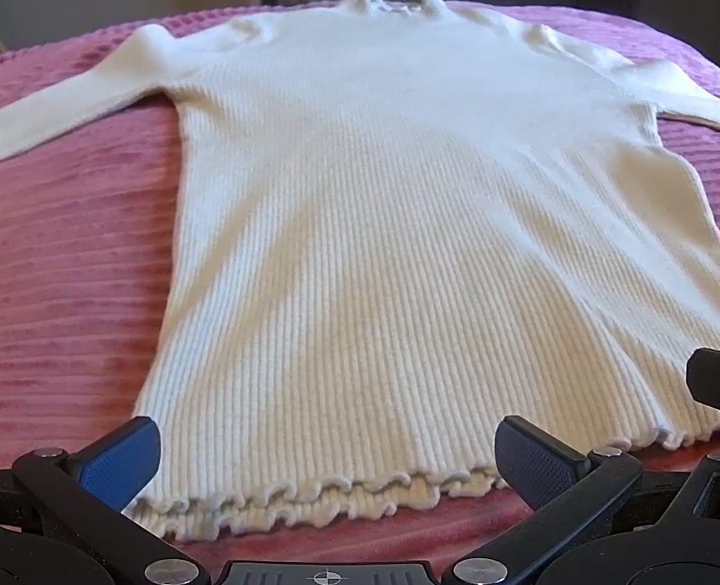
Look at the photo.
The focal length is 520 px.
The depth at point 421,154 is 35.3 centimeters.
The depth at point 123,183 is 32.2 centimeters.
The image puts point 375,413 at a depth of 22.4 centimeters.
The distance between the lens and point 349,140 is 35.6 centimeters.
